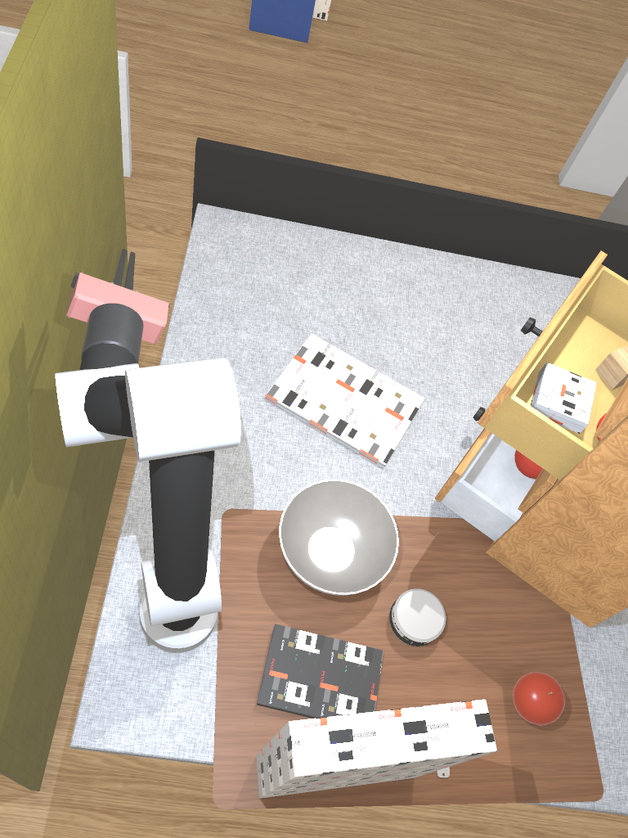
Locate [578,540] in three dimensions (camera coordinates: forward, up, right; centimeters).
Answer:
(114.4, -18.0, 39.2)

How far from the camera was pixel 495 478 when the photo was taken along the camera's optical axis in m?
1.381

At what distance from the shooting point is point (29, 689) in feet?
4.978

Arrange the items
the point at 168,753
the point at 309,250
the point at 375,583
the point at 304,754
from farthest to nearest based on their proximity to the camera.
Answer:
1. the point at 309,250
2. the point at 375,583
3. the point at 168,753
4. the point at 304,754

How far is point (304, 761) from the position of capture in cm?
81.0

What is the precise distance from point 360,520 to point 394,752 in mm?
499

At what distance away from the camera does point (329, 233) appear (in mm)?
1625

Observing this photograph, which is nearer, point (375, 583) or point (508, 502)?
point (375, 583)

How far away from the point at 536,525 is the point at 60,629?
3.658 feet

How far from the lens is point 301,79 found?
3.281 meters

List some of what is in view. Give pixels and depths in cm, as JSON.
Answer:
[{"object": "book", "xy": [319, 675], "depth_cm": 116.0}, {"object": "bowl", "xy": [338, 537], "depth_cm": 128.6}]

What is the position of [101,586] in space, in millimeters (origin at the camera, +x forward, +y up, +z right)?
(2096, -454, -576)

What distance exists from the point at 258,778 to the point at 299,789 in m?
0.097

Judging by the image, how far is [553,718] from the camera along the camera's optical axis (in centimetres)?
115.0

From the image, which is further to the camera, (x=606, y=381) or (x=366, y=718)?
(x=606, y=381)

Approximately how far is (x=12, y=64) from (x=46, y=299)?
0.356 metres

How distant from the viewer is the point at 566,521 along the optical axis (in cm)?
113.1

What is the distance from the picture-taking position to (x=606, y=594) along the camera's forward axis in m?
1.195
